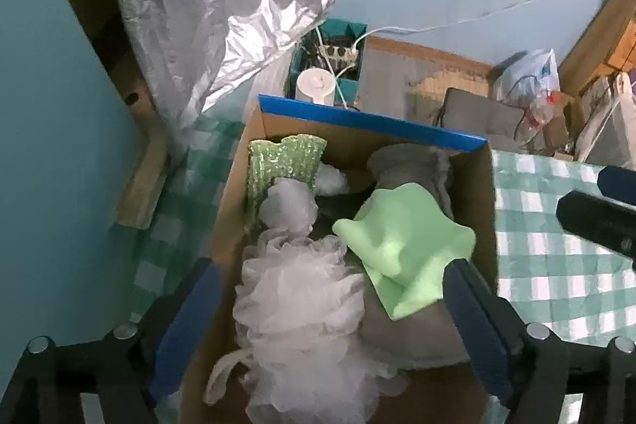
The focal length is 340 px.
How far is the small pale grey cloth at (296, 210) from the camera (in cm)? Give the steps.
True size ≈ 5.2 cm
Endpoints: (265, 197), (316, 219)
Apparent size = sqrt((316 - 265)^2 + (219 - 197)^2) = 56 px
Distance from the camera = focal length * true size / apparent size = 340 * 5.2 / 56 = 31.6 cm
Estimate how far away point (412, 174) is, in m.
0.307
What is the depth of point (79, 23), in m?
0.195
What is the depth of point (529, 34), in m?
1.192
